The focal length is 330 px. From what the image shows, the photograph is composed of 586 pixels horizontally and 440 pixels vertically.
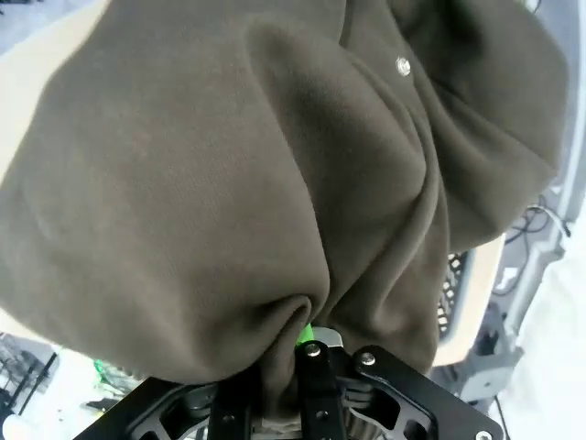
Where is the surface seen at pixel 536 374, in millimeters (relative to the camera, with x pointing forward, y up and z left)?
(1319, -789, -1310)

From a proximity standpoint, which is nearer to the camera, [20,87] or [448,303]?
[448,303]

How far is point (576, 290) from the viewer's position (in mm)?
1085

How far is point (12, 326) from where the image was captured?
62.6 centimetres

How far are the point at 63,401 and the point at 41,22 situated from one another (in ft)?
3.13

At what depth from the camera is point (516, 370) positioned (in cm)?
151.1

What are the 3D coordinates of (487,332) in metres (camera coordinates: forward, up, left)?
(1.523, -0.564, -1.053)

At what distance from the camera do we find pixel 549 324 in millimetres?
1253

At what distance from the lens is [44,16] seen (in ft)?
0.95

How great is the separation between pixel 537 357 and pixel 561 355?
0.694 feet

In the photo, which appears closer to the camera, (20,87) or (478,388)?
(20,87)

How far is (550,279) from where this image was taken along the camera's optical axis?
49.92 inches

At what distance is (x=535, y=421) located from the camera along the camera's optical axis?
1237 millimetres

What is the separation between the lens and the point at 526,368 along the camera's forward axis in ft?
4.62

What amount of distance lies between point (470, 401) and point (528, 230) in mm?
896

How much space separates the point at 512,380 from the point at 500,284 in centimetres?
67.0

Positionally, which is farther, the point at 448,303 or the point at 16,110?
the point at 16,110
